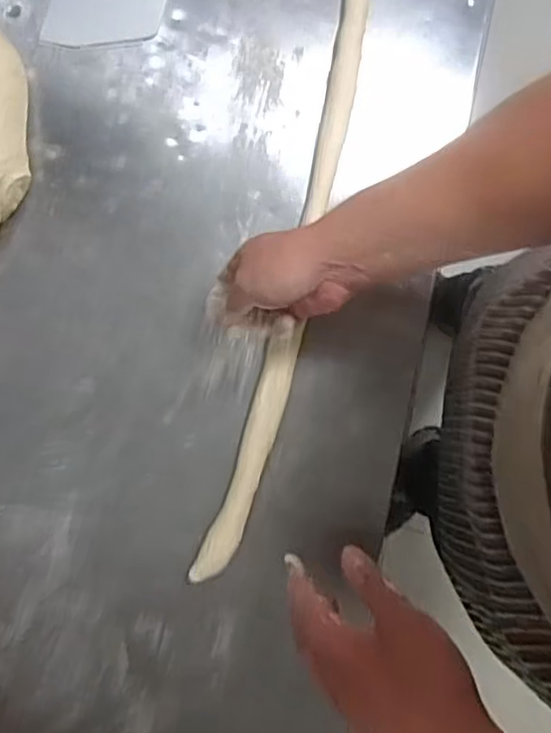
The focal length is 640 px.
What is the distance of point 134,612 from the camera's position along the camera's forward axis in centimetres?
63.9

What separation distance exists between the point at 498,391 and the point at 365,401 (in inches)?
6.80

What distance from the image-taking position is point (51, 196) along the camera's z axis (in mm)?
622

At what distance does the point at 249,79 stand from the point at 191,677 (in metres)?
0.558

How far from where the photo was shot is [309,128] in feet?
2.046

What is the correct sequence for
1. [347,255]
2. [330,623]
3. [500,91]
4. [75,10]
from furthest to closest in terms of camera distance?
1. [500,91]
2. [75,10]
3. [330,623]
4. [347,255]

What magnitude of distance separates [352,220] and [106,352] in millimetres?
300

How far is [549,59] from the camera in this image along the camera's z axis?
1.731 meters

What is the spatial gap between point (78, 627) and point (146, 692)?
7.9cm

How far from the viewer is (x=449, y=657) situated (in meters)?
0.468

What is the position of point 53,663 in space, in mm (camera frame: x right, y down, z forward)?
(-195, 243, 641)

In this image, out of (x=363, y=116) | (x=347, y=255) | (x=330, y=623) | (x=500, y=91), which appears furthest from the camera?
(x=500, y=91)

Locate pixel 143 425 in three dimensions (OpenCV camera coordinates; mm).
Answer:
(-124, 47, 632)

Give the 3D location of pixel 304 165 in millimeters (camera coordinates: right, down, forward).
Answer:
(31, -207, 625)

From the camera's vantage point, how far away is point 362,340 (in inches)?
29.04

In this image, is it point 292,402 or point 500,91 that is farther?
point 500,91

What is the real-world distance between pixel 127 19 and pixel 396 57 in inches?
11.99

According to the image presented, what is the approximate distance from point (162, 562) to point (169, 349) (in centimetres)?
18.5

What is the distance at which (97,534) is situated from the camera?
0.637m

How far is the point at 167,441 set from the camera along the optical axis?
633 mm

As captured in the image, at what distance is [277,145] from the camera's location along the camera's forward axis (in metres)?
0.624

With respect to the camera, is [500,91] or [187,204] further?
[500,91]
